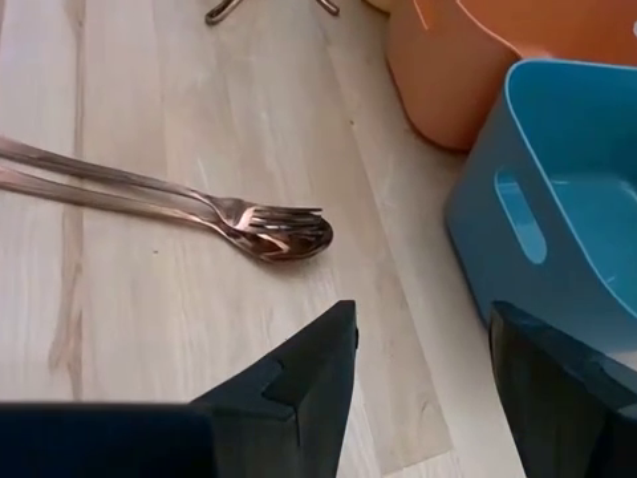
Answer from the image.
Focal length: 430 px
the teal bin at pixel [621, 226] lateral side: right
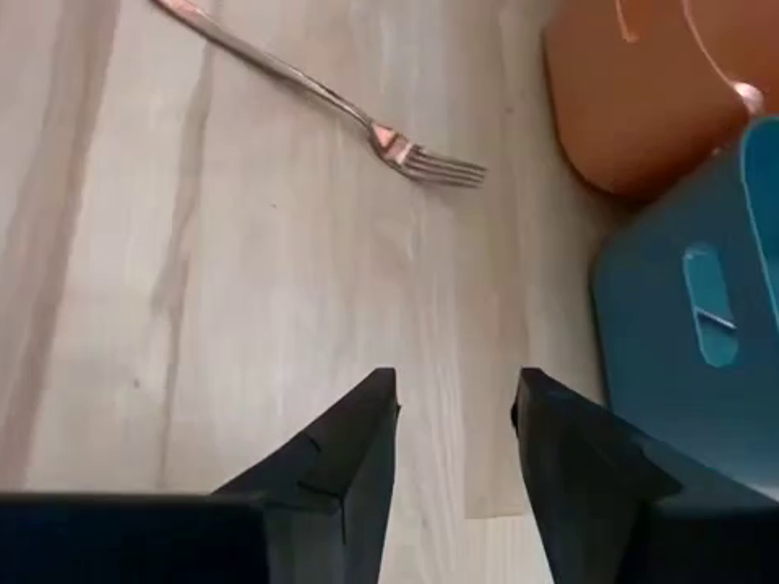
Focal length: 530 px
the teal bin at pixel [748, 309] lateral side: right
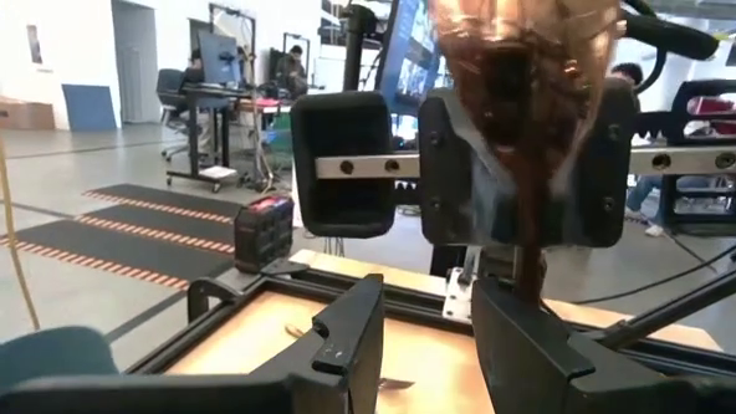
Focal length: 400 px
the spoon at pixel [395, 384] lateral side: left
